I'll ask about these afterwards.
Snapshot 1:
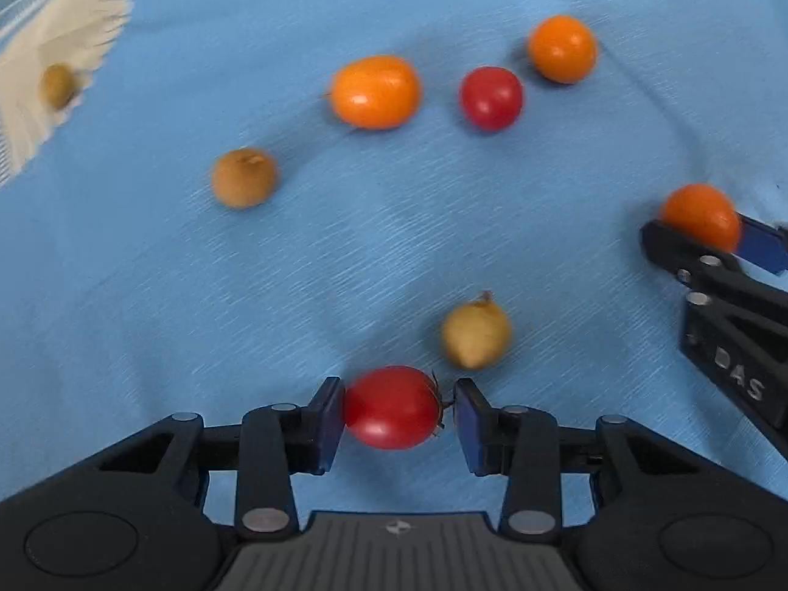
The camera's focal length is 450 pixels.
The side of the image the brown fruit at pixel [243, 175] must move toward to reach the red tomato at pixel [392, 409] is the right.
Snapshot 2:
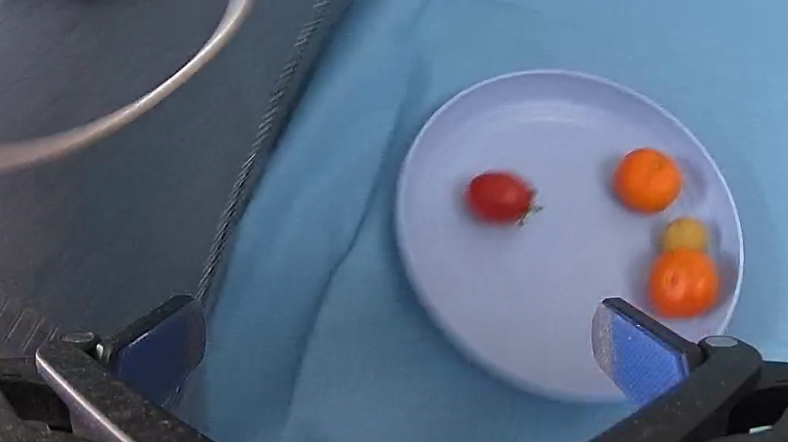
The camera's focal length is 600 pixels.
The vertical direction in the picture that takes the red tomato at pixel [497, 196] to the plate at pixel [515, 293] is down.
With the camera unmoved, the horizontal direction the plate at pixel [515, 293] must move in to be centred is left.
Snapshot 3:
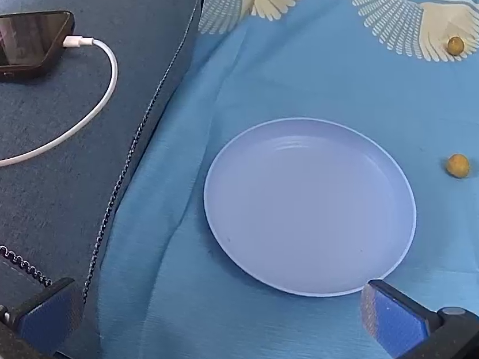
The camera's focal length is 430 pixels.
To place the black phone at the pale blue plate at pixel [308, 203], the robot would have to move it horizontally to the right in the image.
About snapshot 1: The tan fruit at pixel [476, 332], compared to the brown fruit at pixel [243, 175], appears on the right side in the image.
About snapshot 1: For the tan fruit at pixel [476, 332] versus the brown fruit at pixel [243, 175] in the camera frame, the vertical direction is down.
